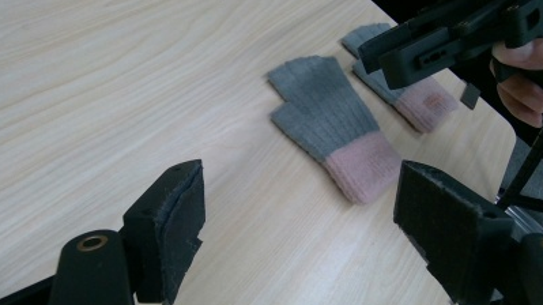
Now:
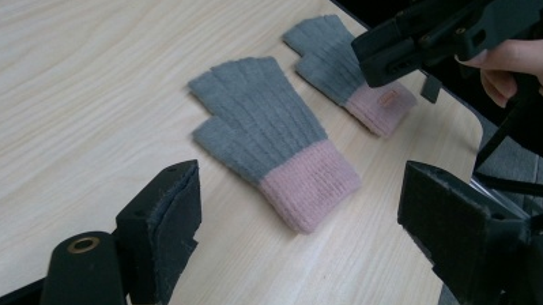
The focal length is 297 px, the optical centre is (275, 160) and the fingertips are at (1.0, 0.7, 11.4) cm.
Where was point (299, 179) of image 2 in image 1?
[357, 160]
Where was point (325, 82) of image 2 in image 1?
[378, 82]
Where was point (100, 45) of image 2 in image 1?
[197, 36]
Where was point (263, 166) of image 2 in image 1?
[328, 147]
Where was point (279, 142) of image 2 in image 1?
[341, 128]
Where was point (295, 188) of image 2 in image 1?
[355, 167]
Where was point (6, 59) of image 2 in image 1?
[129, 43]
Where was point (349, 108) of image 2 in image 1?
[397, 106]
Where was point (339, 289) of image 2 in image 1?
[385, 255]
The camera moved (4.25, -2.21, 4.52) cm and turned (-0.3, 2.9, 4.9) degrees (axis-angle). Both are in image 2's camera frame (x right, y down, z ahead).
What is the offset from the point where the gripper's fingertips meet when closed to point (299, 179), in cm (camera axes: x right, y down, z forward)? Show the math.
Same point in image 1: (357, 160)
Lens distortion: small
Corrected for the turn = (357, 160) rotated by (0.3, -2.9, -4.9) degrees = (341, 152)
Disparity in x = 341 − 299 = 42 px
Pixels from centre = 341 − 275 = 66 px
Depth = (focal length × move right − pixels from centre × move ahead) ÷ disparity = (297 × 4.25 − 66 × 4.52) ÷ 42 = (1262.25 − 298.32) ÷ 42 = 963.93 ÷ 42 = 23.0 cm
Right of the camera = (x − centre x) × depth ÷ focal length = (299 − 275) × 23.0 ÷ 297 = 1.9 cm
Down from the camera = (y − centre y) × depth ÷ focal length = (179 − 160) × 23.0 ÷ 297 = 1.5 cm
Offset = (right, down, depth) − fingertips = (1.9, 1.5, 23.0) − (1.0, 0.7, 11.4) = (0.9, 0.8, 11.6) cm
Between the fingers? no
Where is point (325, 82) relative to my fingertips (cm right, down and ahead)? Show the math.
Same point in image 1: (378, 82)
Lens distortion: small
Corrected for the turn = (378, 82) rotated by (0.3, -2.9, -4.9) degrees = (355, 74)
Disparity in x = 355 − 325 = 30 px
Pixels from centre = 355 − 275 = 80 px
Depth = (focal length × move right − pixels from centre × move ahead) ÷ disparity = (297 × 4.25 − 80 × 4.52) ÷ 30 = (1262.25 − 361.6) ÷ 30 = 900.65 ÷ 30 = 30.0 cm
Right of the camera ≈ 5.2 cm
Down from the camera ≈ -7.9 cm
Offset = (right, down, depth) − fingertips = (5.2, -7.9, 30.0) − (1.0, 0.7, 11.4) = (4.2, -8.6, 18.6) cm
Between the fingers? no
